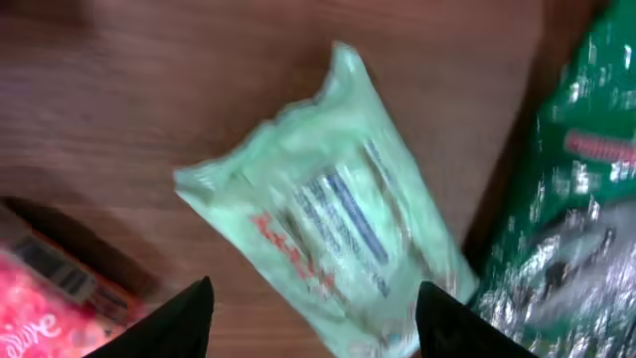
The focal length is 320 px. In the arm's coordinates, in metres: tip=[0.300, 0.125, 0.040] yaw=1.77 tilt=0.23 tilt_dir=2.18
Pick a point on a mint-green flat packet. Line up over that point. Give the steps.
Mint-green flat packet: pixel (328, 219)
Where the gripper would land: (299, 246)
Gap right in the picture ≈ 0.010 m
Gap up in the picture ≈ 0.011 m
Picture right, in the arm's axes = (cos(yaw), sin(yaw)) = (cos(1.77), sin(1.77)) = (-0.198, 0.980)
Picture up, in the arm's axes = (-sin(yaw), cos(yaw)) = (-0.980, -0.198)
Move = gap right × picture right + gap up × picture up = 0.010 × (-0.198, 0.980) + 0.011 × (-0.980, -0.198) = (-0.013, 0.008) m
New position = tip + move = (0.300, 0.125) + (-0.013, 0.008) = (0.287, 0.133) m
Distance to move = √((-0.013)² + 0.008²) = 0.015 m
Already lined up (within 0.02 m)? 0.015 < 0.02, so yes
